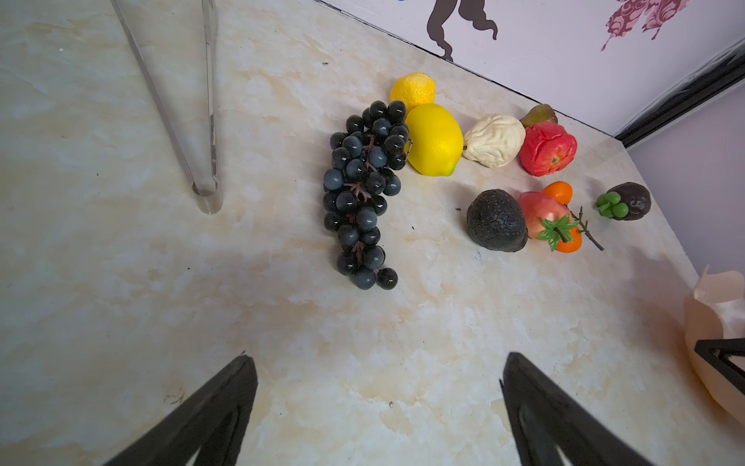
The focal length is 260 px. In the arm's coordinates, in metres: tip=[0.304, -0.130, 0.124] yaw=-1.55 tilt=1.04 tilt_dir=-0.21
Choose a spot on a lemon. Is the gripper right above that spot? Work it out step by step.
Lemon: at (435, 133)
Spot straight below the gripper: (315, 378)
Error right in the picture ≈ 0.089 m
Error up in the picture ≈ 0.205 m
Picture right, in the arm's axes = (cos(yaw), sin(yaw)) = (cos(-1.55), sin(-1.55)) = (0.021, -1.000)
Picture up, in the arm's axes = (-sin(yaw), cos(yaw)) = (1.000, 0.021)
Move = error right · picture right + error up · picture up = 0.089 · (0.021, -1.000) + 0.205 · (1.000, 0.021) = (0.207, -0.085) m
Target = tip + move = (0.304, -0.130) + (0.207, -0.085) = (0.511, -0.215) m
Distance to move = √(0.207² + (-0.085)²) = 0.224 m
Lined up (within 0.02 m)? 0.224 ≥ 0.02, so no
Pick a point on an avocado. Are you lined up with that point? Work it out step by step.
Avocado: at (495, 219)
Spot straight below the gripper: (315, 378)
Error right in the picture ≈ 0.156 m
Error up in the picture ≈ 0.130 m
Picture right, in the arm's axes = (cos(yaw), sin(yaw)) = (cos(-1.55), sin(-1.55)) = (0.021, -1.000)
Picture up, in the arm's axes = (-sin(yaw), cos(yaw)) = (1.000, 0.021)
Move = error right · picture right + error up · picture up = 0.156 · (0.021, -1.000) + 0.130 · (1.000, 0.021) = (0.133, -0.153) m
Target = tip + move = (0.304, -0.130) + (0.133, -0.153) = (0.437, -0.283) m
Distance to move = √(0.133² + (-0.153)²) = 0.203 m
Lined up (within 0.02 m)? 0.203 ≥ 0.02, so no
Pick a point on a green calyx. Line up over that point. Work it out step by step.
Green calyx: at (557, 232)
Spot straight below the gripper: (315, 378)
Error right in the picture ≈ 0.267 m
Error up in the picture ≈ 0.142 m
Picture right, in the arm's axes = (cos(yaw), sin(yaw)) = (cos(-1.55), sin(-1.55)) = (0.021, -1.000)
Picture up, in the arm's axes = (-sin(yaw), cos(yaw)) = (1.000, 0.021)
Move = error right · picture right + error up · picture up = 0.267 · (0.021, -1.000) + 0.142 · (1.000, 0.021) = (0.148, -0.264) m
Target = tip + move = (0.304, -0.130) + (0.148, -0.264) = (0.452, -0.394) m
Distance to move = √(0.148² + (-0.264)²) = 0.303 m
Lined up before the move (within 0.02 m)? 0.303 ≥ 0.02, so no
